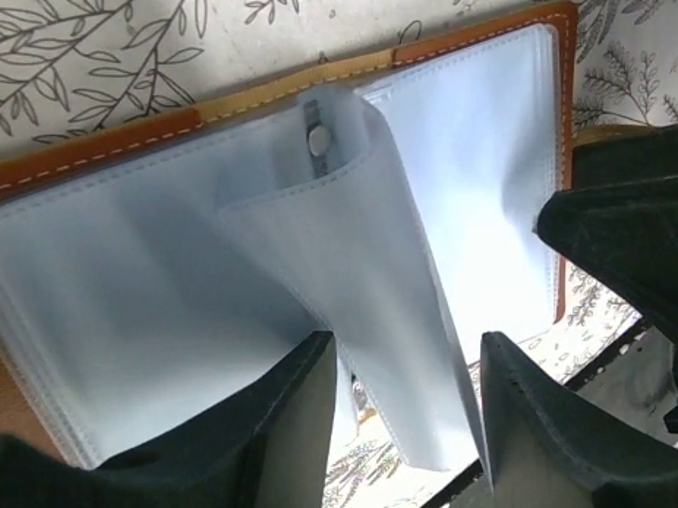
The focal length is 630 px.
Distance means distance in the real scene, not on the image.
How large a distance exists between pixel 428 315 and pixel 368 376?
0.02 m

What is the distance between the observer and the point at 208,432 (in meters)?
0.09

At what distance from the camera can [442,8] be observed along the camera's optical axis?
14.2cm

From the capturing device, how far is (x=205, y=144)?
4.75 inches

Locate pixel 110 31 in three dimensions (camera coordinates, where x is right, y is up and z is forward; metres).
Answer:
(-0.038, 0.037, 0.111)

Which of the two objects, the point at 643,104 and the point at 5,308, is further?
the point at 643,104

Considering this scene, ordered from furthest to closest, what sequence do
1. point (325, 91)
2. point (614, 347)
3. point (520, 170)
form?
point (614, 347)
point (520, 170)
point (325, 91)

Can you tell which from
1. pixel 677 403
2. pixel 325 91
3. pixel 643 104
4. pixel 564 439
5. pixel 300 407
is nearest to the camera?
pixel 564 439

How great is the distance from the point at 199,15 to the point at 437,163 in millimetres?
62

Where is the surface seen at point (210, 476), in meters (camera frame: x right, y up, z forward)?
(-0.012, -0.022, 0.063)

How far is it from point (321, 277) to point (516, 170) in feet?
0.20

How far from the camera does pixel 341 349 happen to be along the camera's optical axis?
0.526 feet

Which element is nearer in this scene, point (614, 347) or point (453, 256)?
point (453, 256)

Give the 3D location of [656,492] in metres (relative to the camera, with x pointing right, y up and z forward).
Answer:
(0.022, -0.017, 0.042)

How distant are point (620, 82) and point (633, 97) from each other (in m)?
0.01

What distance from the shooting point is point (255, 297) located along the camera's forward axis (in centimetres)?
14.1

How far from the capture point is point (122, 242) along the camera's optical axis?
119 mm

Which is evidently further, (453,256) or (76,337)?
(453,256)

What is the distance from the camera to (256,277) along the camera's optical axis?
139 millimetres

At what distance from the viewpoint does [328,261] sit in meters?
0.14

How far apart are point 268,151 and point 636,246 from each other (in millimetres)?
88

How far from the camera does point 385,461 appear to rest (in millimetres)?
205

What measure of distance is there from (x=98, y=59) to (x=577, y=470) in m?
0.10
